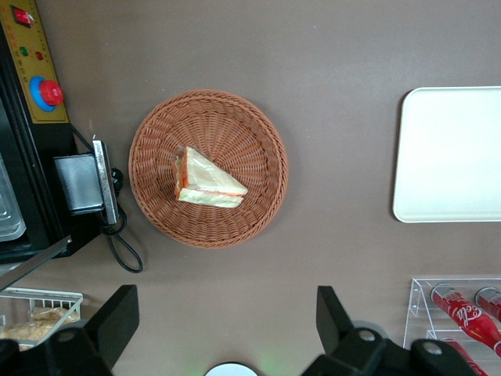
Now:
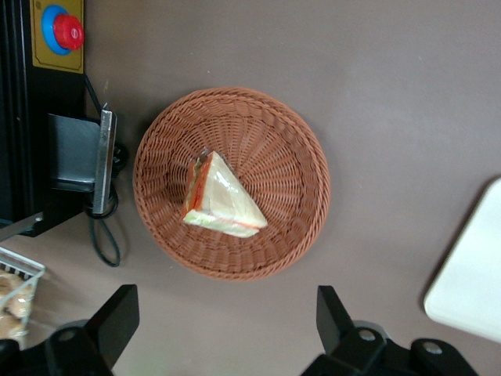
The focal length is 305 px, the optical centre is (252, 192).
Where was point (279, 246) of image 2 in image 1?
[263, 204]
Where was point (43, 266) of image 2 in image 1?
[81, 294]
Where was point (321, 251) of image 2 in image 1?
[298, 199]
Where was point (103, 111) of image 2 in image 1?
[94, 142]
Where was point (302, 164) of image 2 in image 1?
[257, 134]
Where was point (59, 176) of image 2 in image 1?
[74, 207]
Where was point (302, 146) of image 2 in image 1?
[251, 118]
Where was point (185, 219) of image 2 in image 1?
[180, 199]
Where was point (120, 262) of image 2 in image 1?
[142, 266]
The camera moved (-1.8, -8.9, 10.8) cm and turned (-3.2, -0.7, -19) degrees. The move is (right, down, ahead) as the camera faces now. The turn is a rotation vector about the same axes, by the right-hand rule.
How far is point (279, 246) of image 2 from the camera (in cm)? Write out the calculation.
Match in image 1: (263, 204)
Lens distortion: small
With the camera's turn undone = (263, 204) rotated by (3.2, 0.7, 19) degrees = (265, 191)
Disparity in y = 191 - 246 = -55 px
Pixels from centre = 191 - 192 = -1 px
Depth = (focal length · move down - pixels from centre · move ahead) / disparity = (305 · (-8.9) - (-1) · 10.8) / (-55) = (-2714.5 - (-10.8)) / (-55) = -2703.7 / (-55) = 49.2 cm
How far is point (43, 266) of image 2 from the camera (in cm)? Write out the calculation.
Match in image 1: (81, 294)
Lens distortion: small
With the camera's turn undone = (81, 294) rotated by (3.2, 0.7, 19) degrees = (67, 216)
Disparity in y = 216 - 266 = -50 px
Pixels from centre = 216 - 192 = 24 px
Depth = (focal length · move down - pixels from centre · move ahead) / disparity = (305 · (-8.9) - 24 · 10.8) / (-50) = (-2714.5 - 259.2) / (-50) = -2973.7 / (-50) = 59.5 cm
